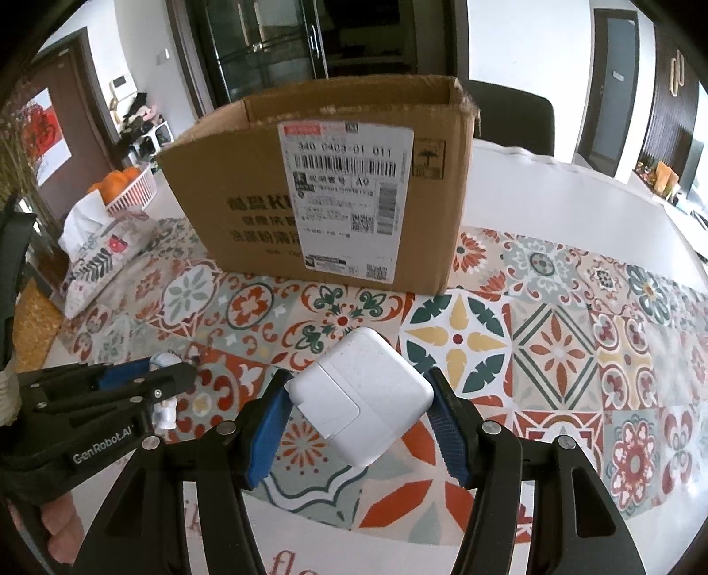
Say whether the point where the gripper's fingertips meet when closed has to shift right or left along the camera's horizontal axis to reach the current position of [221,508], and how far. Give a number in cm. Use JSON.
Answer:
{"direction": "left", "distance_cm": 3.2}

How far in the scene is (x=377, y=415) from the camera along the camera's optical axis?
0.093 m

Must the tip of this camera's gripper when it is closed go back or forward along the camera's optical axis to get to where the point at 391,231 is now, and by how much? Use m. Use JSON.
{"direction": "forward", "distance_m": 0.045}

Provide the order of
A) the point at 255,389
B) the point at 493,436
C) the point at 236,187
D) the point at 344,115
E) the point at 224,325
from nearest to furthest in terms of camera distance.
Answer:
the point at 493,436
the point at 344,115
the point at 236,187
the point at 255,389
the point at 224,325

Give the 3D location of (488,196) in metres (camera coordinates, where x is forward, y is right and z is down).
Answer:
(0.312, 0.173, -0.144)

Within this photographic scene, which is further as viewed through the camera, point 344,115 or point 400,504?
point 400,504

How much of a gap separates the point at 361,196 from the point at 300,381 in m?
0.114

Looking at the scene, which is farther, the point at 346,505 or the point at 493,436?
the point at 346,505

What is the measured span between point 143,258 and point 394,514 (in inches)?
18.16

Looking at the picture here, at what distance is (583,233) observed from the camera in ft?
0.849

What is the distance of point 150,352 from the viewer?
224mm

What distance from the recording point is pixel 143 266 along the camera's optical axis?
1.038ft

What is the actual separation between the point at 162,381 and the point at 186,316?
5.77 inches

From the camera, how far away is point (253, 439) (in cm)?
7.2

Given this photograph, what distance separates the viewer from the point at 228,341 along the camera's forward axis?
0.222 meters

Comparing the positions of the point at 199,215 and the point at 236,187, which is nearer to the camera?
the point at 236,187

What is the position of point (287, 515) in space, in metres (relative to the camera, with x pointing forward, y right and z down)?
(0.136, -0.047, 0.139)

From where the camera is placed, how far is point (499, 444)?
0.210 feet

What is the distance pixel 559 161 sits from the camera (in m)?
0.383

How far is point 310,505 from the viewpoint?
140 millimetres

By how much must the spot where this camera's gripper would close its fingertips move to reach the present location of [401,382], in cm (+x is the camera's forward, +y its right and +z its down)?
(-3.0, 1.5, -0.7)

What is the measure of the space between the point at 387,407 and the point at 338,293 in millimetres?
156

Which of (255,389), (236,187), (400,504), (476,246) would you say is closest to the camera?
(400,504)

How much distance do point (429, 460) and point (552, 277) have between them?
0.209m

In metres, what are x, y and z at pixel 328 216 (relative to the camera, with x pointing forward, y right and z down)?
(0.176, -0.020, -0.060)

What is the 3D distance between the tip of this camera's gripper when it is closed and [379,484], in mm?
80

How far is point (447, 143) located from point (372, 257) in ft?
0.341
